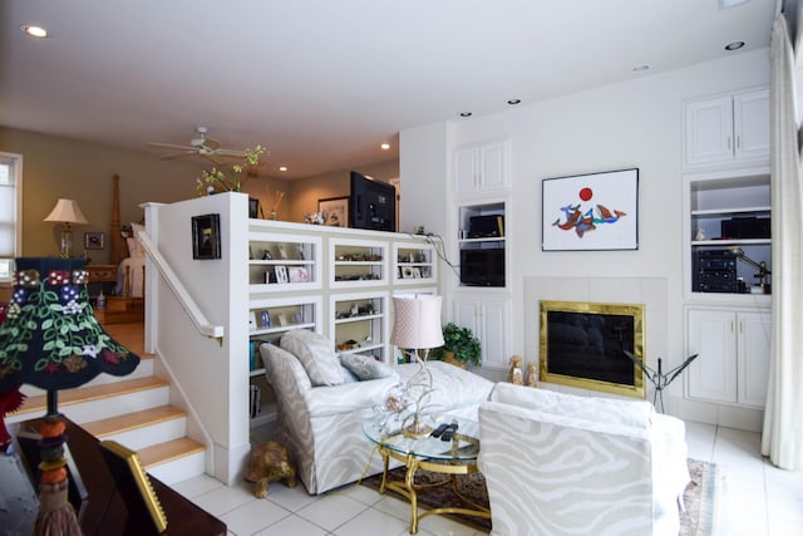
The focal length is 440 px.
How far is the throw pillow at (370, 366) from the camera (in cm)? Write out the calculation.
Edge pixels: (341, 364), (395, 373)
Physical size ≈ 39.4 cm
Size in the image = √((395 − 341)² + (373 − 364)²) = 55 px
Depth = focal length × physical size / size in the image = 440 × 39.4 / 55 = 315.2 cm
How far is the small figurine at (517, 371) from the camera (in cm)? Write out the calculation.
Edge pixels: (516, 355), (516, 384)
Physical size ≈ 30.7 cm
Size in the image = 384 − 355 = 29 px
Depth = focal length × physical size / size in the image = 440 × 30.7 / 29 = 465.8 cm
